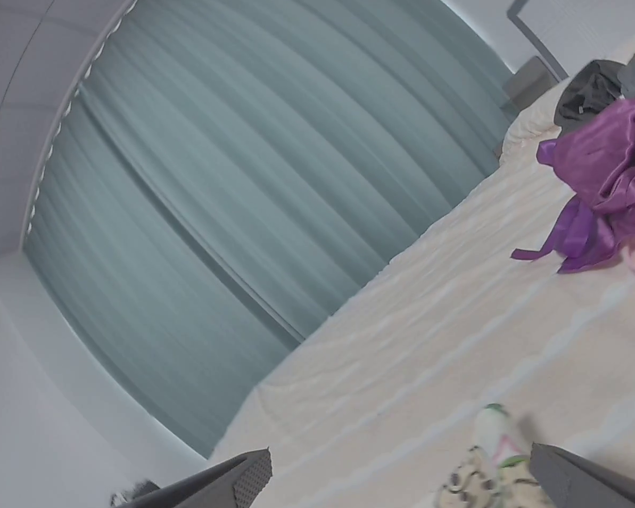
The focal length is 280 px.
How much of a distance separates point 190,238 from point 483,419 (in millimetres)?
1647

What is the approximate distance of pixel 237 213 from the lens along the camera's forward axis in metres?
1.455

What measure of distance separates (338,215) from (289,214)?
0.794ft

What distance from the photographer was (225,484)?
0.061 metres

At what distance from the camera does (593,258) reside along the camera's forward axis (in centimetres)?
15.4

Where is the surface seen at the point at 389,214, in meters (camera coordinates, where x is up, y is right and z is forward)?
(0.189, 0.325, 1.260)

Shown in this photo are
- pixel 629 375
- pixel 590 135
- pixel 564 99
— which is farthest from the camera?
pixel 564 99

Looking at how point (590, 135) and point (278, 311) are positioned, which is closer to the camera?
point (590, 135)

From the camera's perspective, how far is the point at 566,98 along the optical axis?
30.8 centimetres

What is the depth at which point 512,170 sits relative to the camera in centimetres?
63.3

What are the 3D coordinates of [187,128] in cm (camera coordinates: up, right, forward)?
(68.2, -71.7, 146.1)

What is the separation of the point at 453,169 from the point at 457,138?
17.4cm

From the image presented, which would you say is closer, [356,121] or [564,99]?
[564,99]

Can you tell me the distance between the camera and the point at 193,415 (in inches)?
71.61

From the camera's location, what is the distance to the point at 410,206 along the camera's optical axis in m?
1.232

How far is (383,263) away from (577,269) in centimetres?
113.9

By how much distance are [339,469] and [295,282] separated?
3.993 feet

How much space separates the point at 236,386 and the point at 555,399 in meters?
1.842

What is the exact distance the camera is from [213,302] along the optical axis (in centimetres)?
157.6

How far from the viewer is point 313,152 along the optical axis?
4.310 ft

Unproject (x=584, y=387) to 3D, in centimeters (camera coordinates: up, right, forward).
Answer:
(-6.8, 14.4, 9.2)

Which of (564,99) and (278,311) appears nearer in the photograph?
(564,99)

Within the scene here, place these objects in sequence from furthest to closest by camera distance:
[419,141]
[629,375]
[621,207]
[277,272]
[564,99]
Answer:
[277,272]
[419,141]
[564,99]
[621,207]
[629,375]
